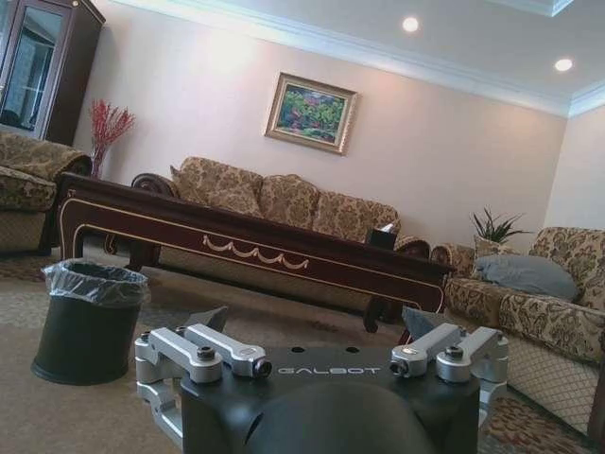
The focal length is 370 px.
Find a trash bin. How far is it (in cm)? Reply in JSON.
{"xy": [89, 322], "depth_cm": 88.4}
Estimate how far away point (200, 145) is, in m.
3.60
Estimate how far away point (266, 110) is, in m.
3.63
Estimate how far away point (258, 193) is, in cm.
334.1
